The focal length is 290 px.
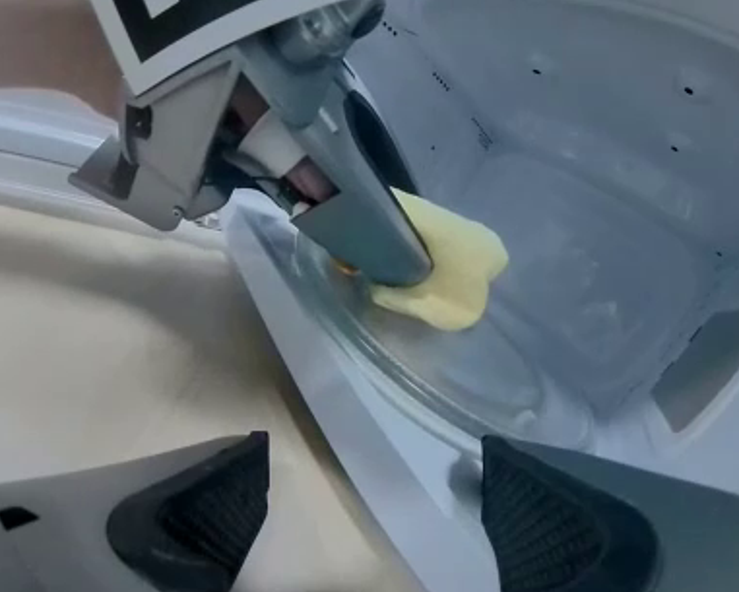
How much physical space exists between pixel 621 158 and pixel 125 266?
0.40 meters

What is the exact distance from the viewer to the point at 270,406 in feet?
0.46

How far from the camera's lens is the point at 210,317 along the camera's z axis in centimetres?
16.8

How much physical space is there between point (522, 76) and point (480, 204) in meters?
0.17

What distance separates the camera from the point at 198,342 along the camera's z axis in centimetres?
14.9

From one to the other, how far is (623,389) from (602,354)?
4.0cm

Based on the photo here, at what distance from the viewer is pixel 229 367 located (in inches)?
5.81

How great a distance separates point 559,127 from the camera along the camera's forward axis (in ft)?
0.74

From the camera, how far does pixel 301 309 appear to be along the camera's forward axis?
13.3cm

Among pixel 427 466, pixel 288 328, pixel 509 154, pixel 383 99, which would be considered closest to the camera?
pixel 427 466

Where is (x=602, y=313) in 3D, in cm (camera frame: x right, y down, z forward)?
(23.1, 1.8, 24.7)

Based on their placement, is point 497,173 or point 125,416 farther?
point 497,173

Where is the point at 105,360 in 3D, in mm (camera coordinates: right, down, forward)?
(-128, 32, 111)

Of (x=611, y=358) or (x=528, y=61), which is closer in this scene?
(x=528, y=61)

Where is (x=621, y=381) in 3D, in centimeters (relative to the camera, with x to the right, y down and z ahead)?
(24.0, 8.2, 22.3)

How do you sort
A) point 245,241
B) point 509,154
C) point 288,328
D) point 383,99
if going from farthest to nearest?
point 509,154 > point 383,99 > point 245,241 > point 288,328

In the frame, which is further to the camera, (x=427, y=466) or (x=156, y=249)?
(x=156, y=249)

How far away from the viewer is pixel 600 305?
0.816 feet

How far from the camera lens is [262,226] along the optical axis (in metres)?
0.18

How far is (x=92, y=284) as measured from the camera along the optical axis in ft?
0.45

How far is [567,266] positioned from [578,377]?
11.4cm

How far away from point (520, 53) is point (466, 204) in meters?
0.20

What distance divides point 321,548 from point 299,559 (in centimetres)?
1.0
